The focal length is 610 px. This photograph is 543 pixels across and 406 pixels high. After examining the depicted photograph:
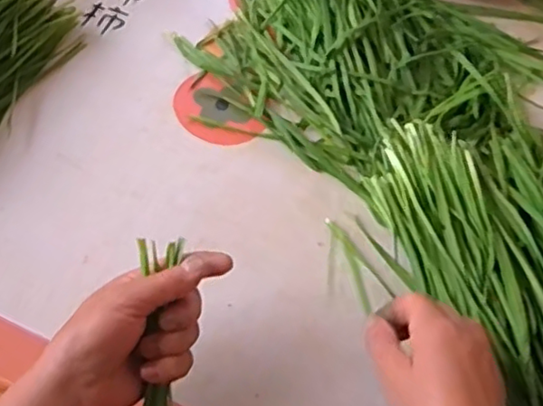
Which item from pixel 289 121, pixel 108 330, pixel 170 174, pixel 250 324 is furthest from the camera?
pixel 289 121

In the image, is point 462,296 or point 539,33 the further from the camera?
point 539,33

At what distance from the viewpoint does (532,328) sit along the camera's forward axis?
49.5cm

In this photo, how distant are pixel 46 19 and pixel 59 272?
269mm

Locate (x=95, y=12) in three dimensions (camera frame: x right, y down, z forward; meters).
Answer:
(-0.194, -0.211, 0.636)

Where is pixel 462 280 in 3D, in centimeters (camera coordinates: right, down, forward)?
(13.9, 5.4, 51.8)

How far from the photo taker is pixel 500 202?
1.849 ft

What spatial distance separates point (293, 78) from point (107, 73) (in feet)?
0.630

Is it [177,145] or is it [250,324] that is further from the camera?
[177,145]

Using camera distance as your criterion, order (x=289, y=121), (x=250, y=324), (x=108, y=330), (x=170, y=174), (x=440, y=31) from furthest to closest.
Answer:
(x=440, y=31), (x=289, y=121), (x=170, y=174), (x=250, y=324), (x=108, y=330)

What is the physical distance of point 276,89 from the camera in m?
0.618

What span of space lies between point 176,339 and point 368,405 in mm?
155

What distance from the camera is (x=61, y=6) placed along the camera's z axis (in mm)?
592

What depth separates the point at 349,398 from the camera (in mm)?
473

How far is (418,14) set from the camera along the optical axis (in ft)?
2.310

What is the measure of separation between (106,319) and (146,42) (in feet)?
1.148

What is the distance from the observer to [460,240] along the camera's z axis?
52.7 cm

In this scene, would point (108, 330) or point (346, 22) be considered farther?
point (346, 22)

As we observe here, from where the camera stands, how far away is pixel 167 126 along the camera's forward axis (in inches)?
22.69

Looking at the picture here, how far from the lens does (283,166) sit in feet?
1.883

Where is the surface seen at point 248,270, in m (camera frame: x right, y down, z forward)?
(-0.022, 0.052, 0.511)

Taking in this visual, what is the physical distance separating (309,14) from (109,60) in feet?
0.724

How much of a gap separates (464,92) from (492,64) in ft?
0.238
